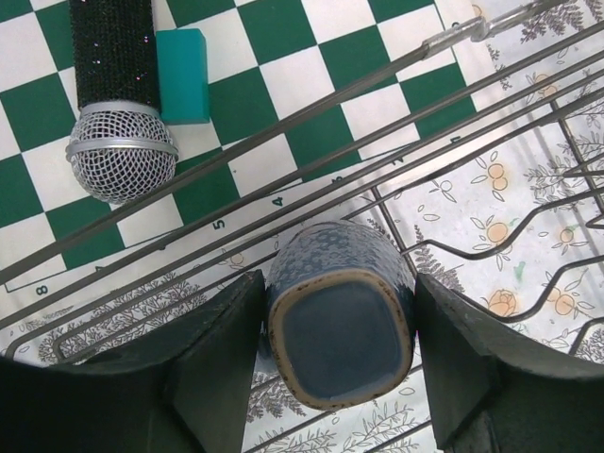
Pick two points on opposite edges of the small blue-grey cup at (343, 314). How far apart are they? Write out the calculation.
True size ≈ 4.5 cm
Endpoints: (267, 316), (411, 314)
Size in pixels = √((411 − 267)² + (316 − 314)²) = 144 px
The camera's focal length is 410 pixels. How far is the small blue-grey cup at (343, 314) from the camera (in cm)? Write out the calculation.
Distance = focal length × true size ÷ size in pixels = 410 × 4.5 ÷ 144 = 12.8 cm
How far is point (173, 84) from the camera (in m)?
0.223
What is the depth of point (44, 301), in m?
0.236
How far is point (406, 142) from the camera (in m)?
0.240
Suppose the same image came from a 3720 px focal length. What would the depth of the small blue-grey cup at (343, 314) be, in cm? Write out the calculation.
Distance = focal length × true size ÷ size in pixels = 3720 × 4.5 ÷ 144 = 116.2 cm
